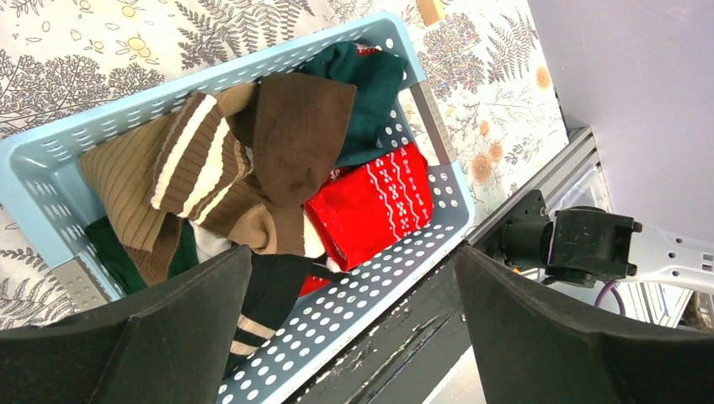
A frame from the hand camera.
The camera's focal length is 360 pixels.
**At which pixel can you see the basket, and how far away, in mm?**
[379, 287], 310 millimetres

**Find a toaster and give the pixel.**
toaster not found

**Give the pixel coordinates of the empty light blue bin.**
not in the image

